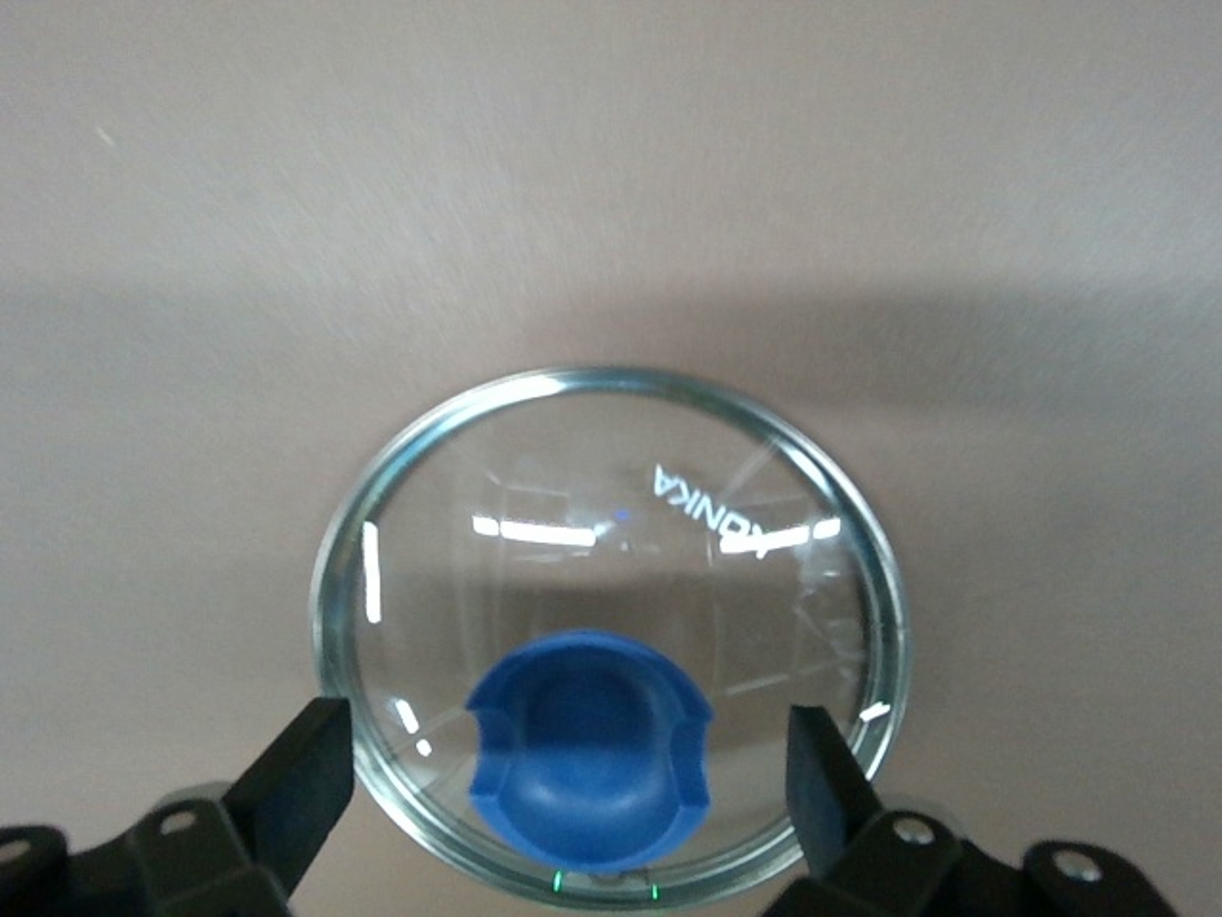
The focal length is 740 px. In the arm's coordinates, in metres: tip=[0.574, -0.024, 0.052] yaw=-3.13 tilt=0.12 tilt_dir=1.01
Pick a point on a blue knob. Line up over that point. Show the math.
Blue knob: pixel (583, 755)
Going straight down, the gripper lands at: (574, 728)
Error right in the picture: about 0.002 m
Error up in the picture: about -0.007 m
Picture right, in the arm's axes = (cos(yaw), sin(yaw)) = (cos(-3.13), sin(-3.13)) = (-1.000, -0.012)
Picture up, in the arm's axes = (-sin(yaw), cos(yaw)) = (0.012, -1.000)
Move = error right * picture right + error up * picture up = 0.002 * (-1.000, -0.012) + (-0.007) * (0.012, -1.000) = (-0.002, 0.007) m
New position = tip + move = (0.574, -0.024) + (-0.002, 0.007) = (0.572, -0.017) m
Length of the move = sqrt((-0.002)^2 + 0.007^2) = 0.007 m
Lined up to begin with (within 0.02 m)? 0.007 < 0.02, so yes
